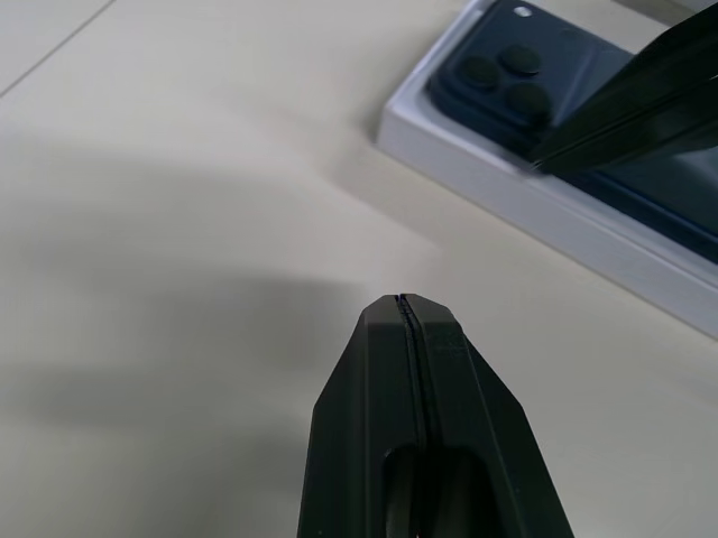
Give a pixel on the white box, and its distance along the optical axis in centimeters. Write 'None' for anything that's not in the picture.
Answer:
[527, 201], 14.3 cm
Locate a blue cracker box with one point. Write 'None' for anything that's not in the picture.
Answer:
None
